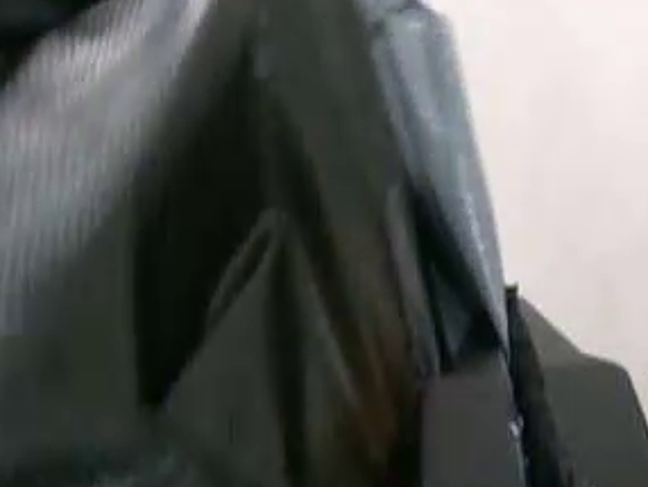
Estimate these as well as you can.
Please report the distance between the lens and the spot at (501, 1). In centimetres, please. Around 54.4 cm.
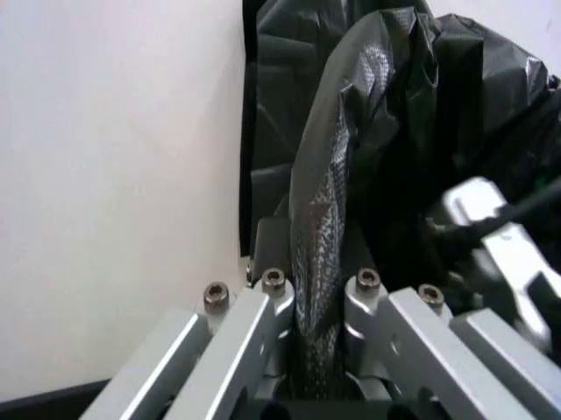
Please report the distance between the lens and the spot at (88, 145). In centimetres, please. Around 34.1 cm.
